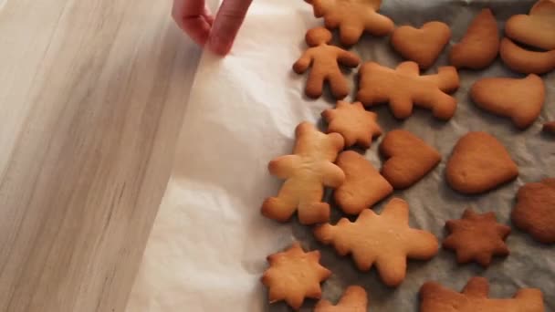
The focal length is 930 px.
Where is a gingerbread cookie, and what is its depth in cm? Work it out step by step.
Position in the image: (381, 241)
Edge pixels: (314, 232), (437, 248)
Apparent span = √((437 − 314)² + (248 − 232)²) = 124 px
True span ≈ 8.3 cm
Depth = focal length × true span ÷ apparent span = 930 × 8.3 ÷ 124 = 62.3 cm
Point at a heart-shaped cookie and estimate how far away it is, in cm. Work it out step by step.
Position in the image: (479, 164)
Edge pixels: (445, 170), (512, 160)
Apparent span = √((512 − 445)² + (170 − 160)²) = 68 px
True span ≈ 4.7 cm
Depth = focal length × true span ÷ apparent span = 930 × 4.7 ÷ 68 = 64.3 cm
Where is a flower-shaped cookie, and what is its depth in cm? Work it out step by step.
Position in the image: (476, 237)
Edge pixels: (447, 236), (504, 240)
Apparent span = √((504 − 447)² + (240 − 236)²) = 57 px
True span ≈ 3.8 cm
Depth = focal length × true span ÷ apparent span = 930 × 3.8 ÷ 57 = 62.0 cm
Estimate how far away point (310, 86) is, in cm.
68.8
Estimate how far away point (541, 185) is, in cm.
63.9
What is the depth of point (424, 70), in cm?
70.8
